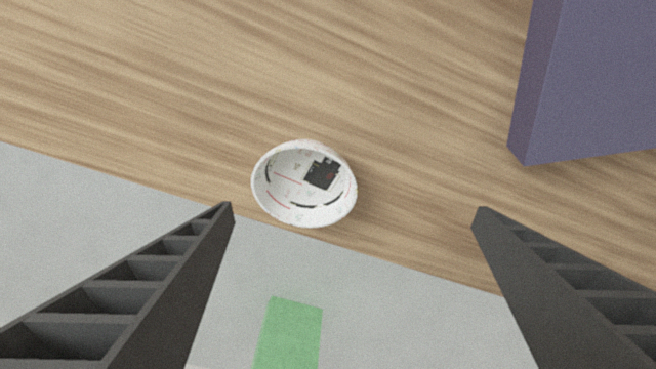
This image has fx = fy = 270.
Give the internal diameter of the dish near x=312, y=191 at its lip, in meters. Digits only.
0.062

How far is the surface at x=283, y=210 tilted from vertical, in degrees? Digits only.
18

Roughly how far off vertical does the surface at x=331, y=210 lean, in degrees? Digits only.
20

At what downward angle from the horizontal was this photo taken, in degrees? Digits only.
51

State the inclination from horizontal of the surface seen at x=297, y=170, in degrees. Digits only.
0

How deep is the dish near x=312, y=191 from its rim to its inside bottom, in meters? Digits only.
0.015

